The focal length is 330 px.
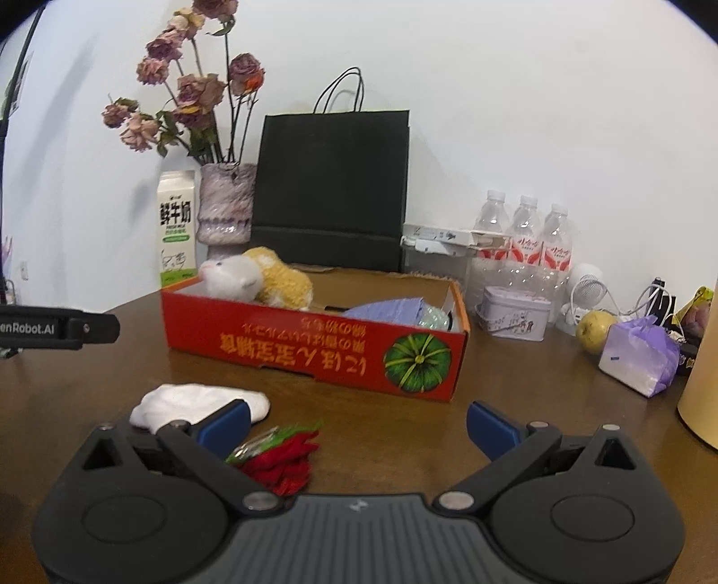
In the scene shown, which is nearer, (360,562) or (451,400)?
(360,562)

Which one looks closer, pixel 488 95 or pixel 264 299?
pixel 264 299

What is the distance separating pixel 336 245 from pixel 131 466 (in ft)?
1.571

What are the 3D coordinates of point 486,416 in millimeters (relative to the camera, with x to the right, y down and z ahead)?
(47, 34, 114)

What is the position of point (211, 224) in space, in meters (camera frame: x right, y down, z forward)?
(-0.261, -0.175, 0.528)

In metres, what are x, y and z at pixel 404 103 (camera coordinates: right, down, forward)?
(0.083, -0.408, 0.517)

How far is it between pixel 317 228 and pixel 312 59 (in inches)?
15.13

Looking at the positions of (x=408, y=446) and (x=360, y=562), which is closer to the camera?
(x=360, y=562)

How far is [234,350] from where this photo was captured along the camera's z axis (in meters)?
0.328

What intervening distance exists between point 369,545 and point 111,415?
282 mm

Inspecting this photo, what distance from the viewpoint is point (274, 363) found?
32.3cm

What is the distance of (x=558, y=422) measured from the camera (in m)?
0.268

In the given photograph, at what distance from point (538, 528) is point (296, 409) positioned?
0.807 feet

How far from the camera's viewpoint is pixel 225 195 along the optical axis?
1.677ft

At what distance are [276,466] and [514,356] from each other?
355 mm

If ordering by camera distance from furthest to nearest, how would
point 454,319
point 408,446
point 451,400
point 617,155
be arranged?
point 617,155, point 454,319, point 451,400, point 408,446

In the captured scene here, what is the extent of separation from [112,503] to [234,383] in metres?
0.267

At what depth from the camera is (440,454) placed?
0.751 ft

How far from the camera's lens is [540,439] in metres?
0.077

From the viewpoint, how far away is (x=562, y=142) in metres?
0.473

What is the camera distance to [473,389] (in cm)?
32.4

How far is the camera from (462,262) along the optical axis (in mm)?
488

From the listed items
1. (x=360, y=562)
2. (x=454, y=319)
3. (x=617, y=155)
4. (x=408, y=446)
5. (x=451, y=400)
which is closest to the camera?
(x=360, y=562)
